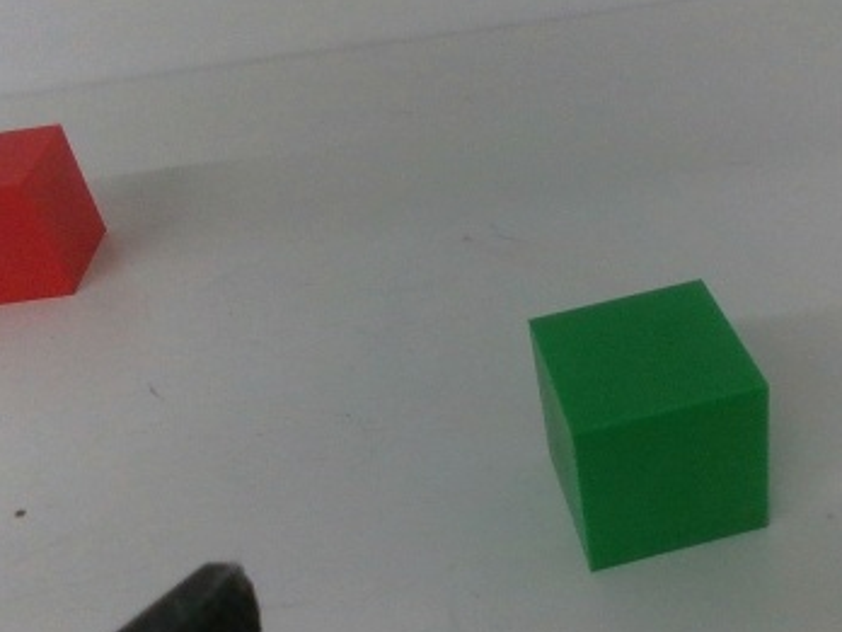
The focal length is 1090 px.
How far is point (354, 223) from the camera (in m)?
0.463
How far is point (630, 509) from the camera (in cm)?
28.1
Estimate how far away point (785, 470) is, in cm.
31.2
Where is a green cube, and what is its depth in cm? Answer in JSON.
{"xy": [652, 422], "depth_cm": 26.5}
